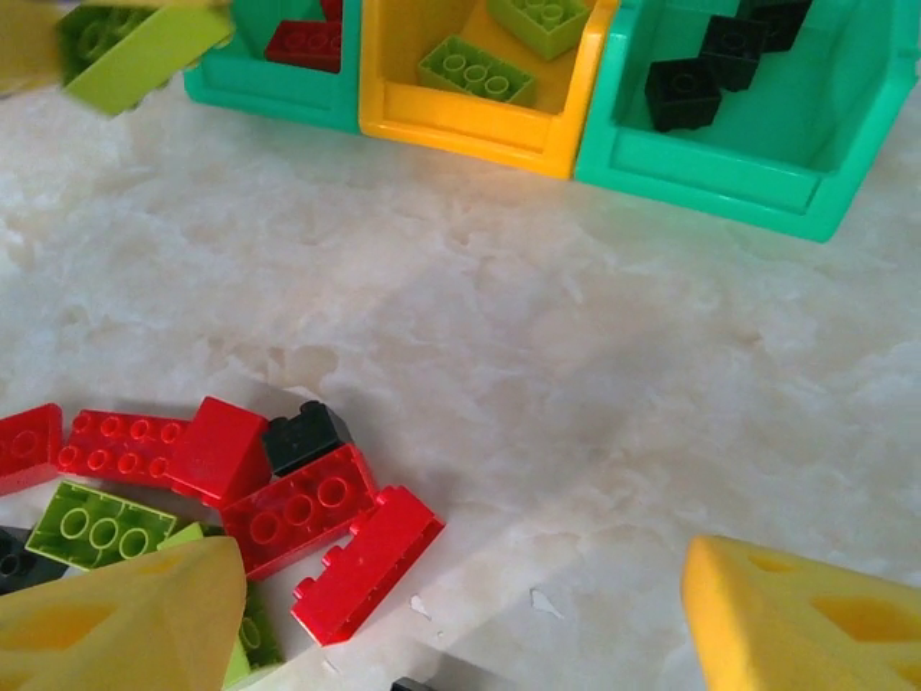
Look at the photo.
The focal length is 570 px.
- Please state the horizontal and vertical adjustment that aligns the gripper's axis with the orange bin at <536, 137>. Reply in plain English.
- It's 38mm right and 46mm up.
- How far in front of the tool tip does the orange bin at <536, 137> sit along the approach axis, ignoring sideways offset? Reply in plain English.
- Approximately 229mm.
